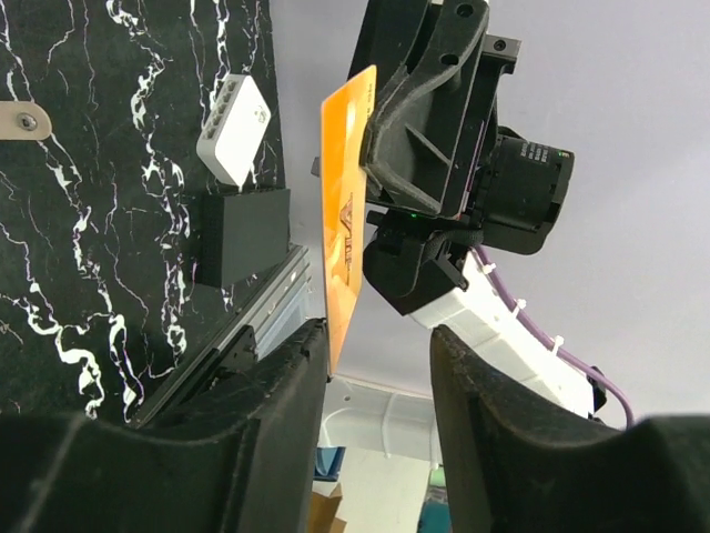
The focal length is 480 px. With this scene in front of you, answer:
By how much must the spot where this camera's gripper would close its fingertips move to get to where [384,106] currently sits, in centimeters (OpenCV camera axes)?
(0.3, -7.4, 1.5)

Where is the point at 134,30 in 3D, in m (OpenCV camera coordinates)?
(-0.174, -0.187, 0.391)

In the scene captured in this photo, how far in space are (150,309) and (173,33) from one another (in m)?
0.25

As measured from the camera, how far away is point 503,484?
5.5cm

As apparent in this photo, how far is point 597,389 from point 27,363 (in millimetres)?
459

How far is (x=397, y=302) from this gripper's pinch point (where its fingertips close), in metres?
0.21

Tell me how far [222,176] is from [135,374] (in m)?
0.22

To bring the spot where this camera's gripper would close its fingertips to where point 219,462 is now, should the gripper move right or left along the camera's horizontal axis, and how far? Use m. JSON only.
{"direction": "left", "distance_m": 0.021}

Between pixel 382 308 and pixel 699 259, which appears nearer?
pixel 699 259

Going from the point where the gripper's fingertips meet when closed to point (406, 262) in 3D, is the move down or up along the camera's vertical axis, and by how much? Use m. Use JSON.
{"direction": "up", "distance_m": 0.022}

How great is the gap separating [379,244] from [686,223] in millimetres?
454

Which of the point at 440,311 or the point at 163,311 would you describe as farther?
the point at 163,311

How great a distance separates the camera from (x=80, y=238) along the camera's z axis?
37.6cm

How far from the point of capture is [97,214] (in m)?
0.39

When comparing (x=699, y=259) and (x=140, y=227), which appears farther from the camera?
(x=699, y=259)

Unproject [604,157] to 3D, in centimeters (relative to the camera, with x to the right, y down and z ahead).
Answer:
(29.8, -13.1, 55.5)

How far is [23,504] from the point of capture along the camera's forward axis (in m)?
0.03

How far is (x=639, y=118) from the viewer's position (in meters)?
0.52

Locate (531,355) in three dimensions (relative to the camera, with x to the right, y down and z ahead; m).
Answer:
(0.142, 0.071, 0.374)

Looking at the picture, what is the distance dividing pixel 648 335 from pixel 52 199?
0.72 metres

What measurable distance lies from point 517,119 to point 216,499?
59.0cm

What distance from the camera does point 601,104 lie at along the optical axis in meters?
0.53

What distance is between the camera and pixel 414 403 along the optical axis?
51.0 centimetres

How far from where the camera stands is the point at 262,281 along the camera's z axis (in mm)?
688

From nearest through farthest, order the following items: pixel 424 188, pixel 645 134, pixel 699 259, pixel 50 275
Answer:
1. pixel 424 188
2. pixel 50 275
3. pixel 645 134
4. pixel 699 259

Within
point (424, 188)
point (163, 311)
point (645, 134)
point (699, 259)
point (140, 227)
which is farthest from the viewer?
point (699, 259)

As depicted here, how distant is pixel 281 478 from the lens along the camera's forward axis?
0.08m
